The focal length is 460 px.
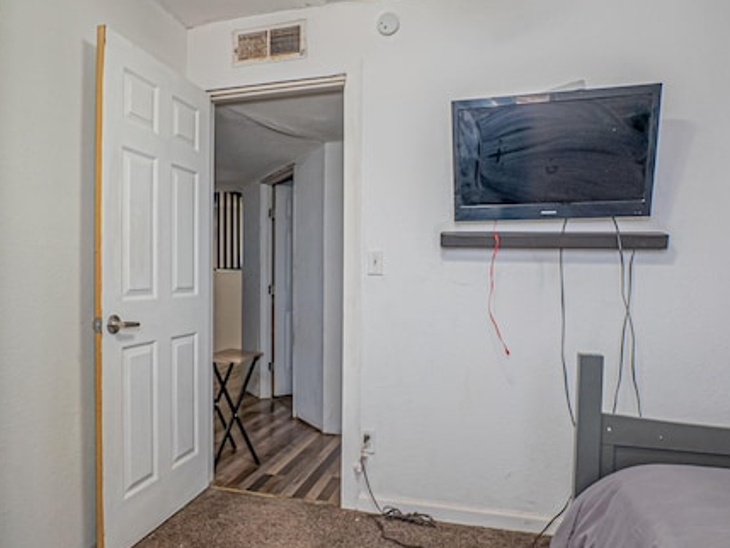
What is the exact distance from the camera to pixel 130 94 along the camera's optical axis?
180 centimetres

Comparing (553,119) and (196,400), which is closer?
(553,119)

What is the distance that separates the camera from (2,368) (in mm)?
1460

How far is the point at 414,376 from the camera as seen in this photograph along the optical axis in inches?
85.6

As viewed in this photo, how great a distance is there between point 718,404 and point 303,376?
2.61 meters

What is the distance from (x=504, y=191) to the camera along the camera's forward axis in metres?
1.98

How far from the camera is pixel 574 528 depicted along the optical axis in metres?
1.22

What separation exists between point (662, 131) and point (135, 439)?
2502 mm

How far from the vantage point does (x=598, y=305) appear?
6.58 feet

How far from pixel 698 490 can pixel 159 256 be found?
1.96 meters

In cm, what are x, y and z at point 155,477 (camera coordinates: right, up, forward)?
(-91, -88, 198)

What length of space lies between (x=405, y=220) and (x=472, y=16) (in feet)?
3.17

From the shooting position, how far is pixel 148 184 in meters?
1.92

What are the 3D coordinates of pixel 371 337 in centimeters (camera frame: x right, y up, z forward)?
(3, -30, 220)

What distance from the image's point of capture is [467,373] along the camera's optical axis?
212cm

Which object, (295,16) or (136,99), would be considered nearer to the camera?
(136,99)

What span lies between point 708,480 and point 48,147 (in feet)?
7.23

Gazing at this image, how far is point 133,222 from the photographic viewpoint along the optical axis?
184cm

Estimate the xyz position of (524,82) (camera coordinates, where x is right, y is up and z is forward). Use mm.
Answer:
(700, 845, 2038)

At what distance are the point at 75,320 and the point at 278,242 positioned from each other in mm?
2555
